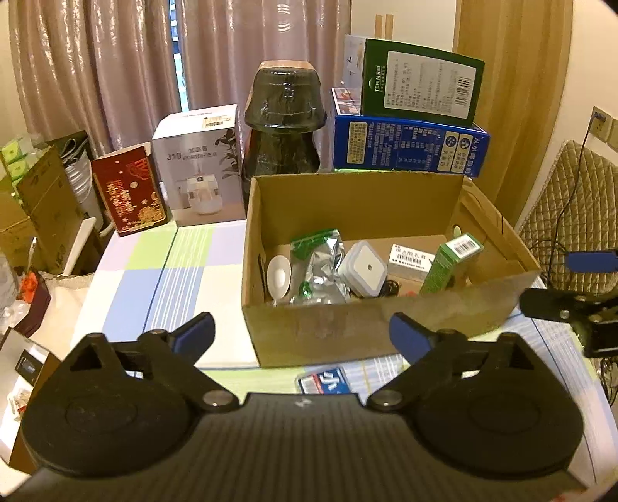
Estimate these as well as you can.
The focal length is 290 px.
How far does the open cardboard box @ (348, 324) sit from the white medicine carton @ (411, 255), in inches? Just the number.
8.2
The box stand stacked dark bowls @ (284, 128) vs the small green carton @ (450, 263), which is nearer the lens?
small green carton
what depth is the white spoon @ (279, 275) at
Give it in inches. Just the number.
15.7
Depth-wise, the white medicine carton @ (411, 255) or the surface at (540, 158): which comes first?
white medicine carton @ (411, 255)
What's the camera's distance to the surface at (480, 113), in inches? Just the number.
23.2
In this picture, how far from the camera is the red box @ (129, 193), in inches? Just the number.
16.6
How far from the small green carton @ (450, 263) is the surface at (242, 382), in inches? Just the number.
10.8
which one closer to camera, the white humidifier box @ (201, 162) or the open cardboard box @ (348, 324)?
open cardboard box
